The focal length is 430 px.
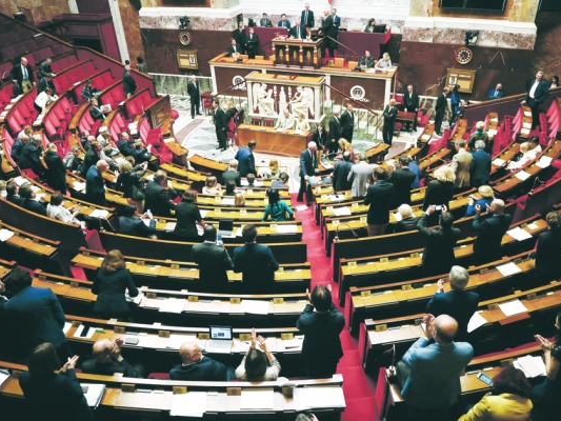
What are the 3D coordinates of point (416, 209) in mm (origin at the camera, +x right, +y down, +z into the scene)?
(1983, -8, 6144)

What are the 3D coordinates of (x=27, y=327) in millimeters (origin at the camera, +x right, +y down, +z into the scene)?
(-2154, 1002, 3706)

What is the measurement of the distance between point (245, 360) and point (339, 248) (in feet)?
7.58

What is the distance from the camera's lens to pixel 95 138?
8.70 metres

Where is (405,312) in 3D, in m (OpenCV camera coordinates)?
(1.29, 1.05, 4.34)

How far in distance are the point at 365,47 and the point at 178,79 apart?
22.2 feet

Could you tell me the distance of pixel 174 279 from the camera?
4.79 meters

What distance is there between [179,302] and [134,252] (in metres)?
1.45

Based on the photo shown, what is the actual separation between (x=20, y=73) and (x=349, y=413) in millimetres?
11854

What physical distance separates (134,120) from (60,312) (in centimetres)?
871

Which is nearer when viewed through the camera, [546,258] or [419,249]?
[546,258]

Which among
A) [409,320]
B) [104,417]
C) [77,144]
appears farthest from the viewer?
[77,144]

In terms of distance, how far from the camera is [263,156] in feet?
36.5

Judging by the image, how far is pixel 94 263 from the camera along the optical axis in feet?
16.2

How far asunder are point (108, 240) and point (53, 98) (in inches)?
289

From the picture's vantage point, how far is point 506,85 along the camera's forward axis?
12136 millimetres

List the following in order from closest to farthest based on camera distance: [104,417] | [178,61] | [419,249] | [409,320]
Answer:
[104,417]
[409,320]
[419,249]
[178,61]

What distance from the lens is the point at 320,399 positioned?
3259 millimetres

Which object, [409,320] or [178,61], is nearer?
[409,320]

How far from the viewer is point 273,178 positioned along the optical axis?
831cm

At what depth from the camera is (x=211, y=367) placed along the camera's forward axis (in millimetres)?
3398

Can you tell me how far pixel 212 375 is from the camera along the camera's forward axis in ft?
11.2

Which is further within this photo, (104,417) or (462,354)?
(104,417)
